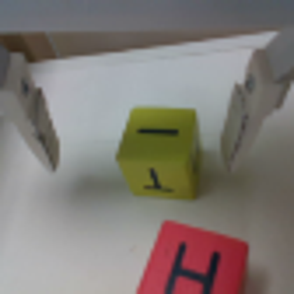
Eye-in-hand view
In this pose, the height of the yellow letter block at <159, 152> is 0.039 meters.
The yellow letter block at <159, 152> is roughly 0.037 meters across.
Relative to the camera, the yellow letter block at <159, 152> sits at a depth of 0.168 meters.
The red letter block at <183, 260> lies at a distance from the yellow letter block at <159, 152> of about 0.050 meters.
